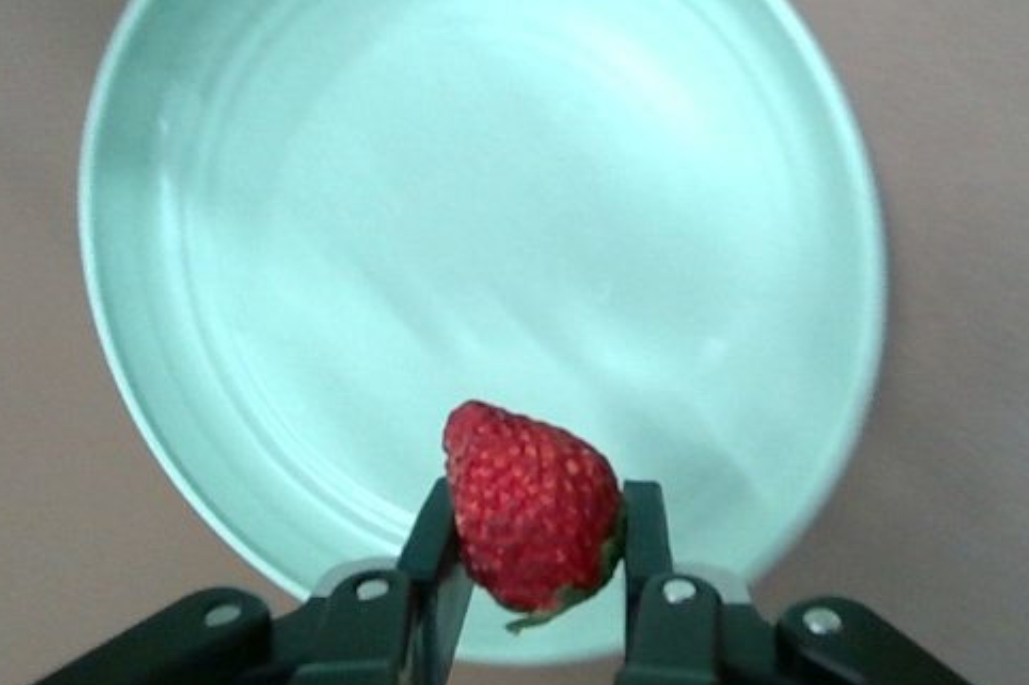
Q1. Exceeds 5 centimeters in width: the red strawberry? Format: JSON
A1. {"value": false}

Q2. Is it the red strawberry or the pale mint-green plate that's farther from the camera? Format: JSON
A2. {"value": "pale mint-green plate"}

